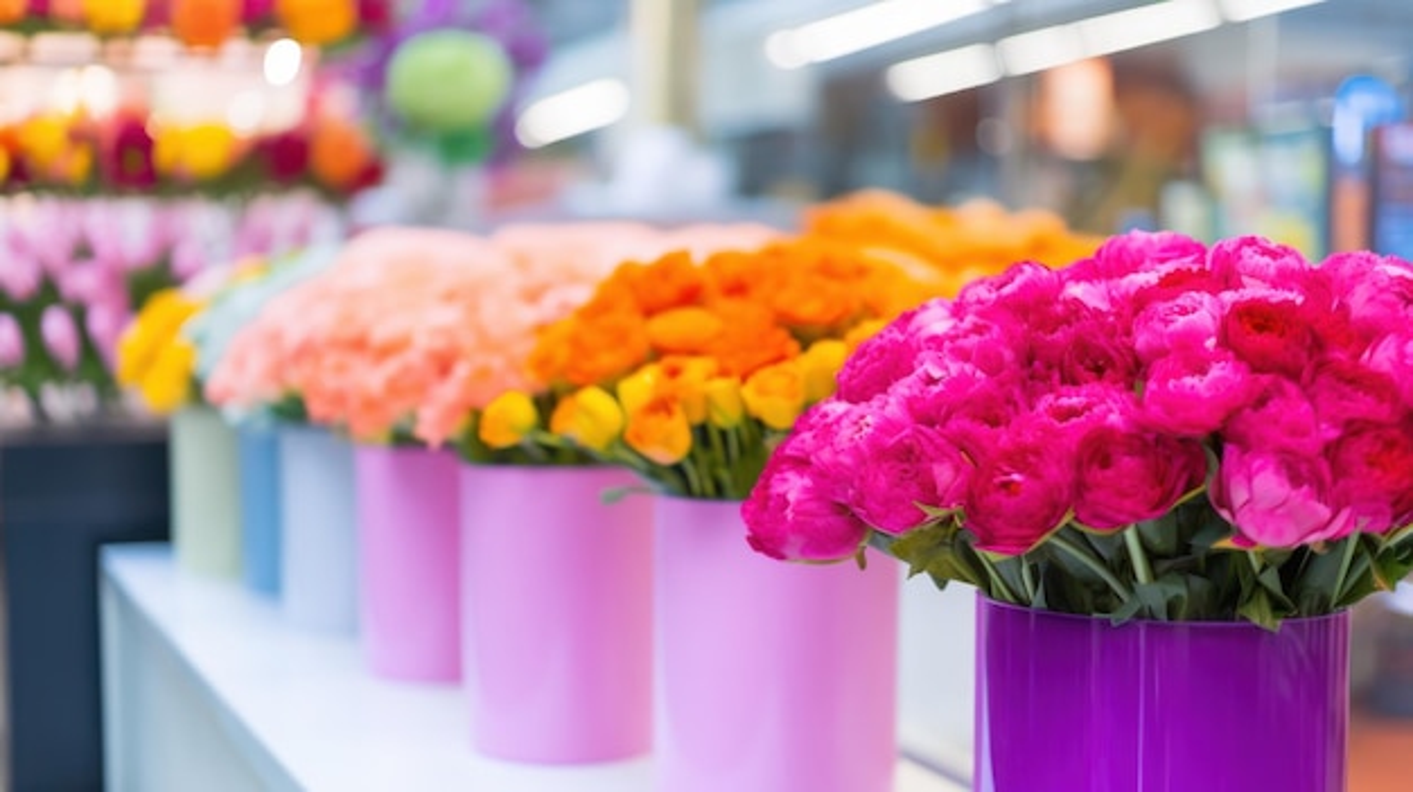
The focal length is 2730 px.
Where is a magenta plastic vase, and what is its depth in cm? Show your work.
Location: (556, 614)
Edges: (542, 468), (569, 761)
Size in pixels = sqrt((569 - 542)^2 + (761 - 468)^2) = 294 px
Physical size ≈ 23.4 cm
Distance = focal length * physical size / size in pixels = 2730 * 23.4 / 294 = 217.3 cm
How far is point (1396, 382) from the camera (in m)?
1.61
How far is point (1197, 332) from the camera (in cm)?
162.9
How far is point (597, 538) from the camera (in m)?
2.17
